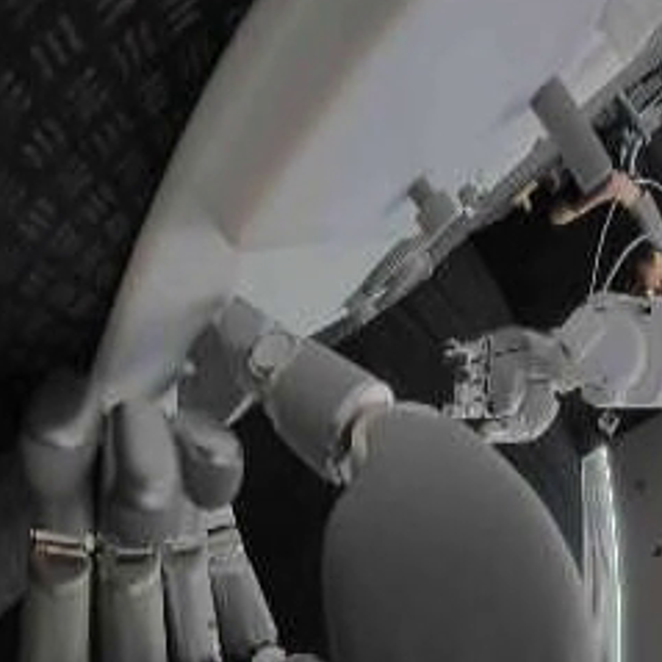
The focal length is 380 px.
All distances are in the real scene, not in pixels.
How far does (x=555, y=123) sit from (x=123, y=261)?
0.535 feet

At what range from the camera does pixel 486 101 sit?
107 millimetres

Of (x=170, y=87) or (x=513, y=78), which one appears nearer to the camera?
(x=170, y=87)

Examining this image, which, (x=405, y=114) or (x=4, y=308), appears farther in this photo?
(x=405, y=114)

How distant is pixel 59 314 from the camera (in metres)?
0.070

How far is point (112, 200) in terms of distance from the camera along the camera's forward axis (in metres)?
0.064

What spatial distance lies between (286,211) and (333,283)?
124 mm

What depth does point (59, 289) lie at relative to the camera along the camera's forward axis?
6.5 centimetres

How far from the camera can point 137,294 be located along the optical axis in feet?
0.262

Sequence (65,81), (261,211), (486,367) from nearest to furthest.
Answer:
(65,81), (261,211), (486,367)

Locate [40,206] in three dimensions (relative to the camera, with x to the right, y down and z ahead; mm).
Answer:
(-47, -19, 50)

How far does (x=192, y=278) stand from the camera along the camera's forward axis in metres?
0.092

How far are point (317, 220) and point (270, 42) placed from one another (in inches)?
1.51

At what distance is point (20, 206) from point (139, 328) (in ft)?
0.155

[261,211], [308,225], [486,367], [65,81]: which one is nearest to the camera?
[65,81]

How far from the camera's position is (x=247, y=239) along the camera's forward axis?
68mm

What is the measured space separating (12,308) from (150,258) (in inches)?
1.19

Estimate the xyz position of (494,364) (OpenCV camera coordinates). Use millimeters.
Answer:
(190, 24, 416)

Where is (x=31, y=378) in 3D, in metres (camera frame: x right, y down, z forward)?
(-0.073, 0.005, 0.073)

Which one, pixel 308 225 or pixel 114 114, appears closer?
pixel 114 114

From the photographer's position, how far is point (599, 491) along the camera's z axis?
2055mm

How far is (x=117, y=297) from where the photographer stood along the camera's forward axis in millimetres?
82

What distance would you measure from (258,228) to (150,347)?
0.056 meters
